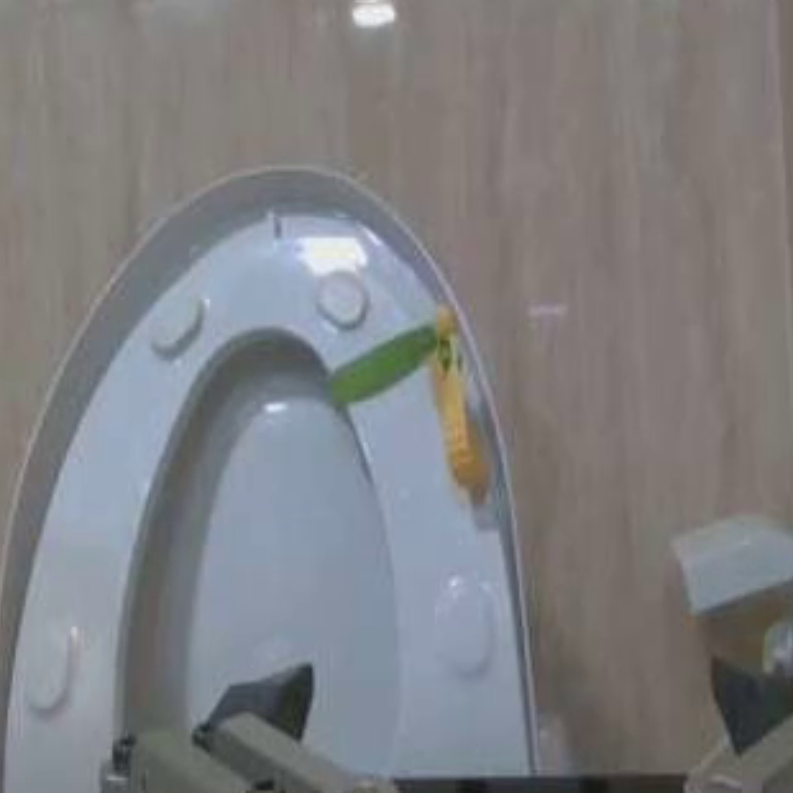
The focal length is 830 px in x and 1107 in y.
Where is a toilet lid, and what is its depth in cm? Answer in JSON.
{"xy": [223, 523], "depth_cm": 65.1}
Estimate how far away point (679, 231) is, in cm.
89.1
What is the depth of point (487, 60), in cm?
89.7
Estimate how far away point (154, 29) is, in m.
0.909
